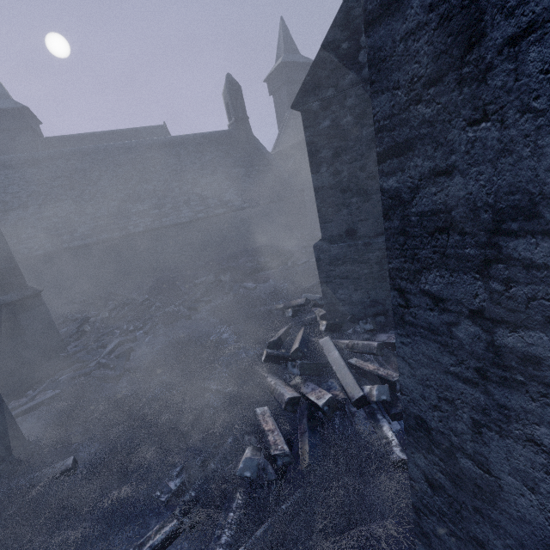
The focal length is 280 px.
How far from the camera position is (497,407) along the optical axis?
1346 mm

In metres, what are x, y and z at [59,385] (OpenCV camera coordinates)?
(-5.04, 2.58, 6.43)

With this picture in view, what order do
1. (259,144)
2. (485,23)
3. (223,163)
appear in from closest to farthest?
(485,23)
(223,163)
(259,144)

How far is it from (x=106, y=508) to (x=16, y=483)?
6.19 ft

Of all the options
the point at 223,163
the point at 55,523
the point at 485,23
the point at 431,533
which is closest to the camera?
the point at 485,23

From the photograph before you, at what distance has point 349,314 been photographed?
575 centimetres

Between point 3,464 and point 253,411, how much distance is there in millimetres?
3821

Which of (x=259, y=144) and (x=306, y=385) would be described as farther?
(x=259, y=144)

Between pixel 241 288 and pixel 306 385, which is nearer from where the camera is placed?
pixel 306 385

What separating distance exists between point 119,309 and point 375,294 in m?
9.42

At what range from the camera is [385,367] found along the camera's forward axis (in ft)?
16.0

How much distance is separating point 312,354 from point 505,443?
3987mm

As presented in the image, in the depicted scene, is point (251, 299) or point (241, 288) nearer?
point (251, 299)

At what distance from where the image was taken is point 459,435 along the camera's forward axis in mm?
1605

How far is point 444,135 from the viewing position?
3.86 feet

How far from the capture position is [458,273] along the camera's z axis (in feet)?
4.30

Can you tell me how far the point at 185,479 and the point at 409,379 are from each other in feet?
11.0

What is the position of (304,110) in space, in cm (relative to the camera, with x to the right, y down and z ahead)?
(52, -287, 480)

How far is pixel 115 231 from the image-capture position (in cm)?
1562

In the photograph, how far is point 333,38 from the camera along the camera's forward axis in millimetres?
4215

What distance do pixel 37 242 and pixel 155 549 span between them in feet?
54.9

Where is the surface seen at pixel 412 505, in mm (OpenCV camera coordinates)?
(1132, 1894, 2258)

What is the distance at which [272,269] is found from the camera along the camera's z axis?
12.3m
